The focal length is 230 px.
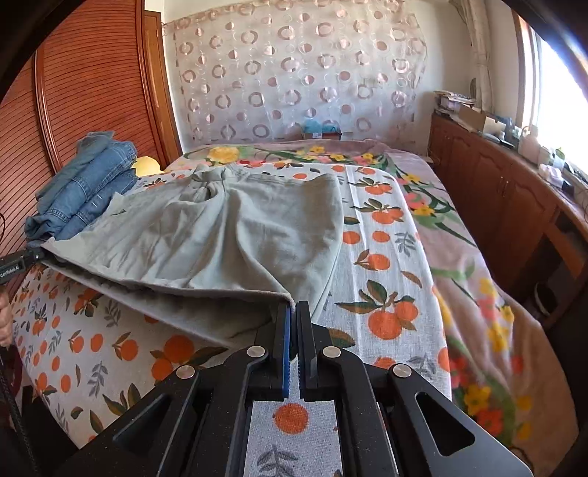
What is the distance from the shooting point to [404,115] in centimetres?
155.8

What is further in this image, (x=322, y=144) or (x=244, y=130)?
(x=244, y=130)

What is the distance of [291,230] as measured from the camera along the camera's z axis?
0.574ft

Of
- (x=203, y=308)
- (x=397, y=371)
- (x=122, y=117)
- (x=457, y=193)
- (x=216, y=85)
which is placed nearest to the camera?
(x=397, y=371)

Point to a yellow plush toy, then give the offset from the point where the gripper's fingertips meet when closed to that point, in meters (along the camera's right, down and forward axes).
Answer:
[147, 165], offset (-0.630, -0.401, 0.655)

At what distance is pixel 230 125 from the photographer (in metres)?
1.834

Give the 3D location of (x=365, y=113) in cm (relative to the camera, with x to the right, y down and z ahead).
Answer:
(63.4, -118.2, 163.2)

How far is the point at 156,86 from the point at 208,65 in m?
0.509

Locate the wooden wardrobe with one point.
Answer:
[73,91]

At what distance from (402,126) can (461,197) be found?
83.8cm

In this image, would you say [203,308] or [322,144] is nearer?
[203,308]

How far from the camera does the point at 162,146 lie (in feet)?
3.722

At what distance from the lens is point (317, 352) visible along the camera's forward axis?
0.267ft

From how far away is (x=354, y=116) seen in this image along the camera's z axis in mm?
1678

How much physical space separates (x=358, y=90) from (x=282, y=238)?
1.990 m

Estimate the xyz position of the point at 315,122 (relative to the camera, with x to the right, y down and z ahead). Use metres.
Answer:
(0.203, -1.115, 1.758)

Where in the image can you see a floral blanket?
[459, 257]

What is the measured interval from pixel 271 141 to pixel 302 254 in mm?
2026

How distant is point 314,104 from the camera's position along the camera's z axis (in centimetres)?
166.8

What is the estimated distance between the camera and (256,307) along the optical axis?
142 mm
